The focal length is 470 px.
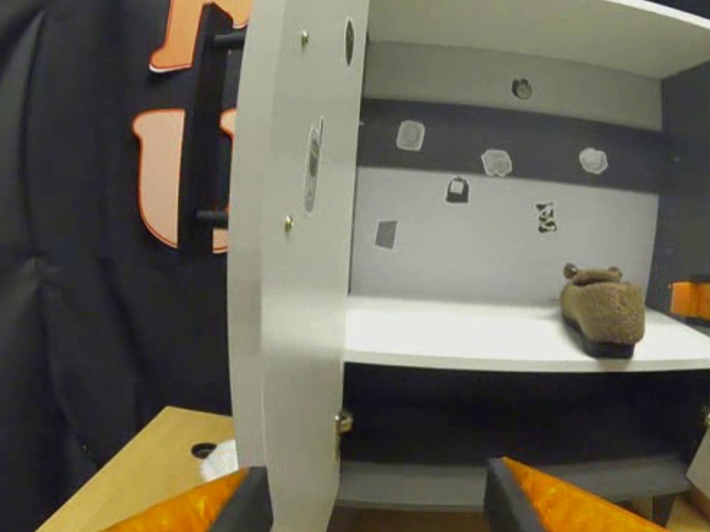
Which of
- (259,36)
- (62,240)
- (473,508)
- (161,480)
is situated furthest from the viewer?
(62,240)

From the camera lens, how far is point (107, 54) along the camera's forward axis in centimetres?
87.2

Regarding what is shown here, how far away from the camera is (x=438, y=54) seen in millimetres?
717

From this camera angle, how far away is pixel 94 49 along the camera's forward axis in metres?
0.868

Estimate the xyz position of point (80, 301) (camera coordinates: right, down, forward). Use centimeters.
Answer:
(-63.2, 9.3, 92.8)

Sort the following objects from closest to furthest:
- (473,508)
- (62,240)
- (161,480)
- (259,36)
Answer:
(259,36) → (473,508) → (161,480) → (62,240)

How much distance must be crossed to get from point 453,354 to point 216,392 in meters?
0.751

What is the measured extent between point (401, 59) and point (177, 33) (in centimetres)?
53.8

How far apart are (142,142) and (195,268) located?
0.337m

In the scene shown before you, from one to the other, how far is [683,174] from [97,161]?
1.179 m

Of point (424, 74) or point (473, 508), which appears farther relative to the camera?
point (424, 74)

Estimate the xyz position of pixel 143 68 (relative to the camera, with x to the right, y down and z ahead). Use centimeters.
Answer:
(-48.2, -50.0, 87.8)

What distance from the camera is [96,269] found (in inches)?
37.22

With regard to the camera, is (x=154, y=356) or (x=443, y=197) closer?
(x=443, y=197)

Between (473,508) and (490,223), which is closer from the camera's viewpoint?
(473,508)

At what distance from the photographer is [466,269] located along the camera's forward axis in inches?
30.50

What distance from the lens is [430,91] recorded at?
28.71 inches

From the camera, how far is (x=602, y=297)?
424 mm

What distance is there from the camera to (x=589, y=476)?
0.504 meters

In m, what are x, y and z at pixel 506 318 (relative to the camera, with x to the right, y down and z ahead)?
(0.212, 0.085, 0.619)

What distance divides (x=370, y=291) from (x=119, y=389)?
0.690 metres

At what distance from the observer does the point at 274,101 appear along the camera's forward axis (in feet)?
0.581

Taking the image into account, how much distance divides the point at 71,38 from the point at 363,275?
96.7 centimetres
